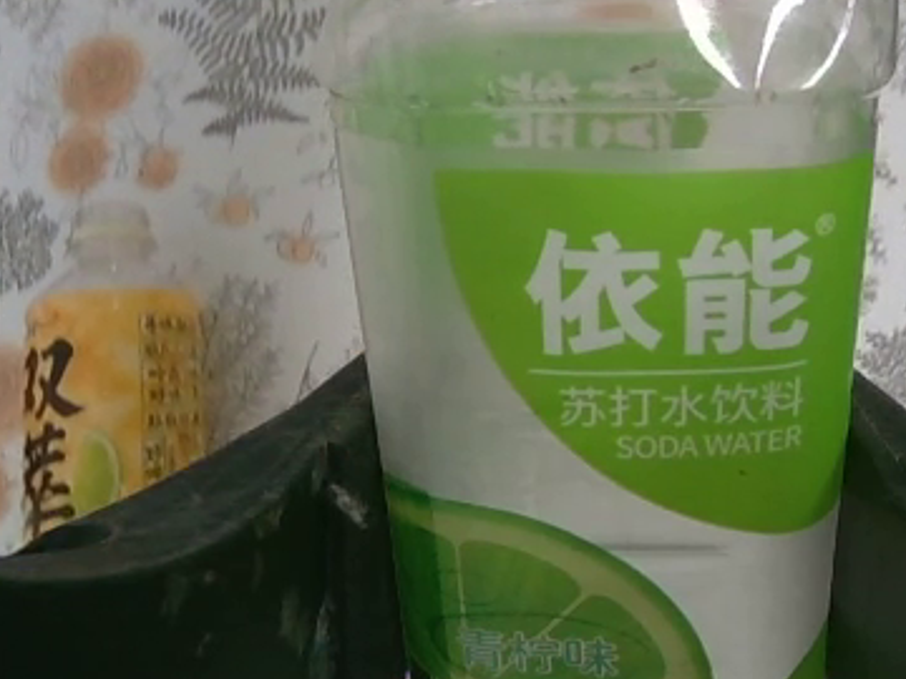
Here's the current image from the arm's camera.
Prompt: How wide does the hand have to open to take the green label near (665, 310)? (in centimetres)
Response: ~3.5 cm.

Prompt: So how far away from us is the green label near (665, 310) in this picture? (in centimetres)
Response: ~8.9 cm.

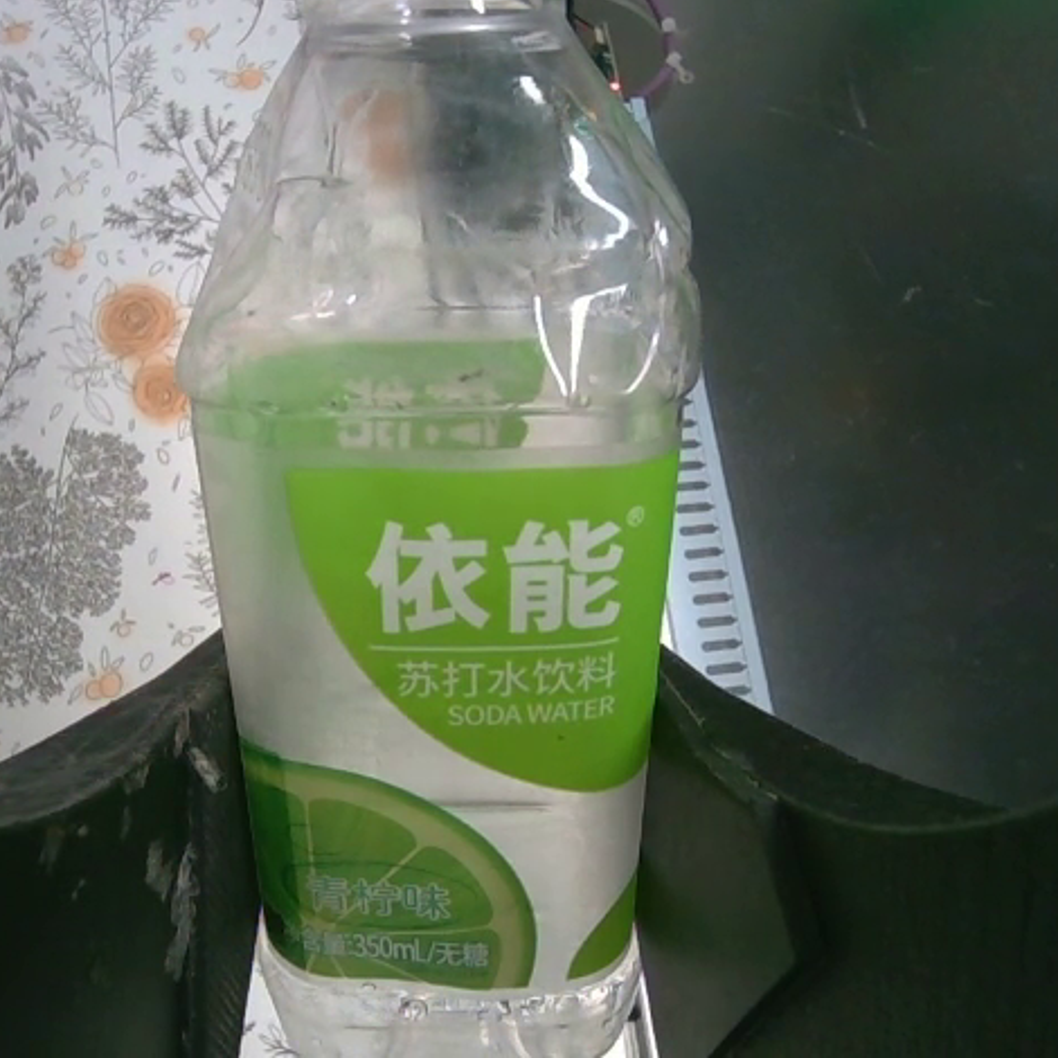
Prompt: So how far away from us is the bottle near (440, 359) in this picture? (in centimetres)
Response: ~8.2 cm.

